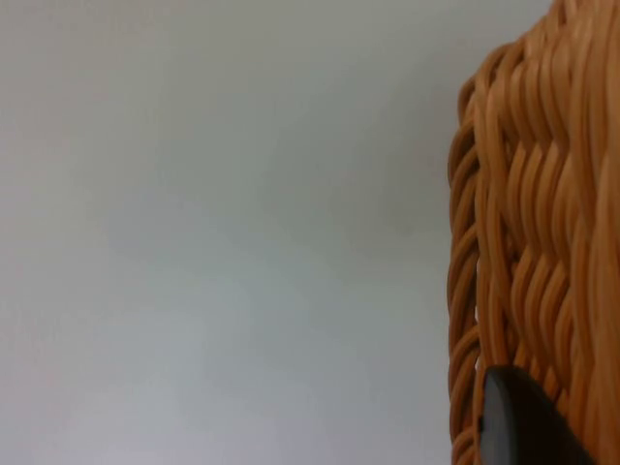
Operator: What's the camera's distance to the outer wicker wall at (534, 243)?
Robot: Approximately 138 mm
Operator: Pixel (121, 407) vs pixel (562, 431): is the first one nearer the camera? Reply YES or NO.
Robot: NO
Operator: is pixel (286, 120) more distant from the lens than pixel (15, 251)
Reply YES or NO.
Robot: YES
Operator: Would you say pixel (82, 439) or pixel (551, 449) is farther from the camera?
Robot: Pixel (82, 439)
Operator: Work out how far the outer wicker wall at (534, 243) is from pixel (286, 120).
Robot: Approximately 187 mm
